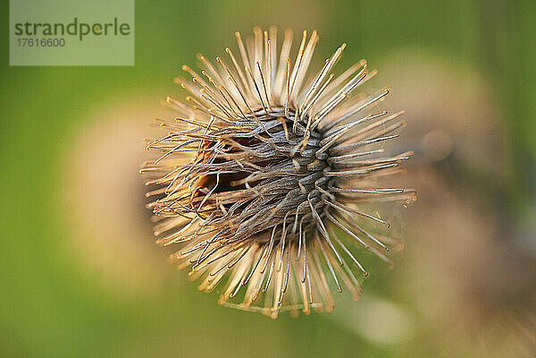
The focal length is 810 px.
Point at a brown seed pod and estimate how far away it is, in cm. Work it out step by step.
Pixel: (272, 175)
Opposite edges: (264, 312), (286, 30)
Size in pixels = sqrt((286 - 264)^2 + (312 - 30)^2) = 283 px
True size ≈ 3.1 cm
Depth = focal length * true size / size in pixels = 810 * 3.1 / 283 = 8.9 cm
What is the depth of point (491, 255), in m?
0.10
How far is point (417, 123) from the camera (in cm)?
10.6
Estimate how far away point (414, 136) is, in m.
0.10
